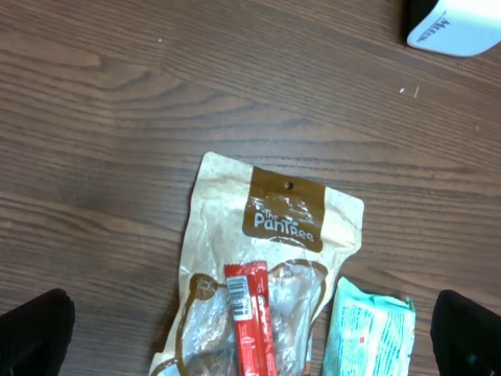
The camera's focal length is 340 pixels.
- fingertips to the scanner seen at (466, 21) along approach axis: 25.7 centimeters
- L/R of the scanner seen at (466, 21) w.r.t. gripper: Right
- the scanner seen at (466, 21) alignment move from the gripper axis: Right 18.9 centimeters, up 7.5 centimeters
